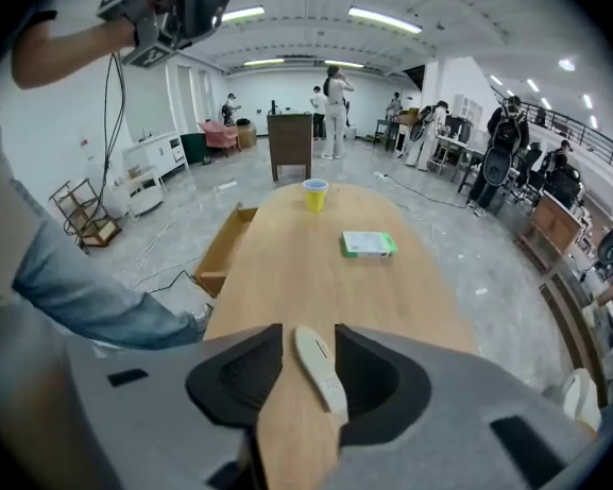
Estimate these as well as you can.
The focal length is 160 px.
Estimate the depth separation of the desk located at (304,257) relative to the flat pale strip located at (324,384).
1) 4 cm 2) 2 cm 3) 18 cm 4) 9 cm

3) 18 cm

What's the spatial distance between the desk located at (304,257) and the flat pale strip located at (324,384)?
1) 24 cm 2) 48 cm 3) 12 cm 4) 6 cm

1) 24 cm

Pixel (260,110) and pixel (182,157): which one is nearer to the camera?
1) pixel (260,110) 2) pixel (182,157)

2) pixel (182,157)

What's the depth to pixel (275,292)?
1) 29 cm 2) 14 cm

1) 29 cm

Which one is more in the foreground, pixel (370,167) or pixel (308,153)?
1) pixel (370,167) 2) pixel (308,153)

2) pixel (308,153)

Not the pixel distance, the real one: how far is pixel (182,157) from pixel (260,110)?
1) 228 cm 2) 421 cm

2) 421 cm

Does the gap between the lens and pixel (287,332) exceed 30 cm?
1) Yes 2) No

2) No

